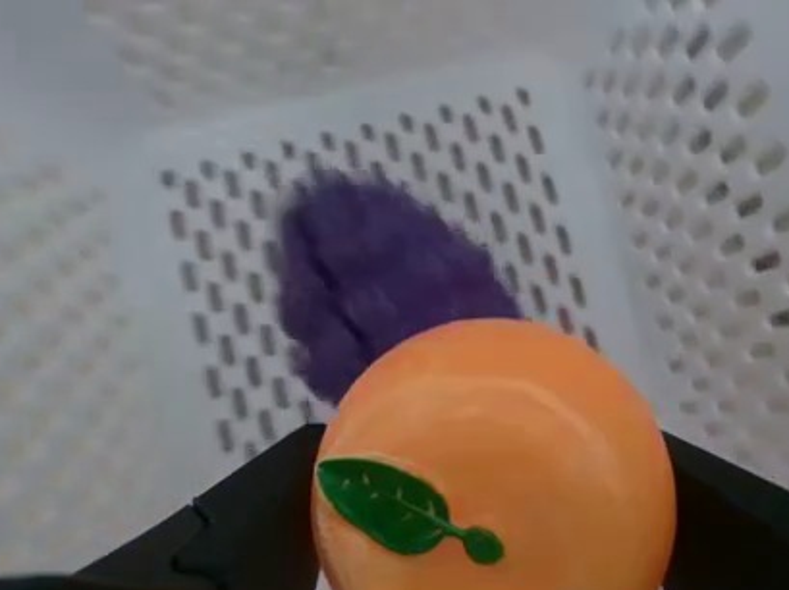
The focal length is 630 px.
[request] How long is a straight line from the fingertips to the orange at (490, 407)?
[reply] About 3 centimeters.
